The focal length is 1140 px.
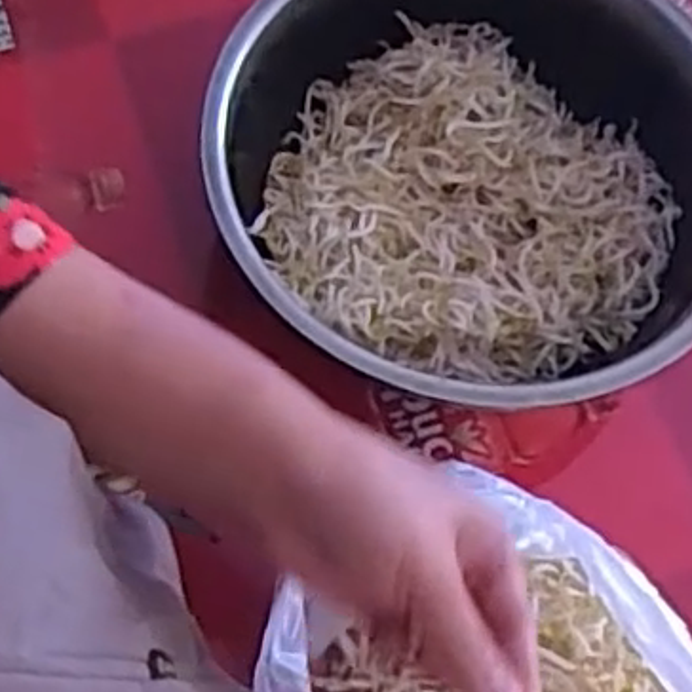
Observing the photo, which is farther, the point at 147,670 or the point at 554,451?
the point at 554,451

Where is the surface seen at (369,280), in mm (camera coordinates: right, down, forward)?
(13, -38, 659)

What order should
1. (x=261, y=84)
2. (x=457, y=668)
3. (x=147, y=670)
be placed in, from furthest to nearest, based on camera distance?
1. (x=261, y=84)
2. (x=457, y=668)
3. (x=147, y=670)

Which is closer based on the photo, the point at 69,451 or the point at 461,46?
the point at 69,451

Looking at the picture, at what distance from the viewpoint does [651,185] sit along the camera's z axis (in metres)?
0.696

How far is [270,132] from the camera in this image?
2.332 feet

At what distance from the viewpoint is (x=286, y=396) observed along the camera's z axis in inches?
16.83

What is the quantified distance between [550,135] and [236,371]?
1.151 feet

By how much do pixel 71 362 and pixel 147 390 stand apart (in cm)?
3.1

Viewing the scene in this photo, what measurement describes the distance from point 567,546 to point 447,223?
0.207m

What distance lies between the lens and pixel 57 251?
16.57 inches

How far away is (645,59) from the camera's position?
0.684 metres

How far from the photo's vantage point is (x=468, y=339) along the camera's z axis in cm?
65.6

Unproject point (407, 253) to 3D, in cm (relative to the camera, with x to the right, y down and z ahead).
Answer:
(3.6, -5.4, 67.4)

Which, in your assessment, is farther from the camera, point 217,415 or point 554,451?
point 554,451

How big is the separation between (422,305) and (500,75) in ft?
0.507

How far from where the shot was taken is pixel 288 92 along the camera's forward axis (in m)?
0.721

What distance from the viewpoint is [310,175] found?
0.686m

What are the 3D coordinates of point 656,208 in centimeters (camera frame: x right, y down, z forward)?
(18.2, -8.2, 68.8)

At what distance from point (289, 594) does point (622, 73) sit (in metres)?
0.376

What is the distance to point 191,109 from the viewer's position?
0.728m

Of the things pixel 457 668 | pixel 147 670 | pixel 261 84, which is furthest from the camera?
pixel 261 84

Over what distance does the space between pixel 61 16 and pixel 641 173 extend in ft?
1.285
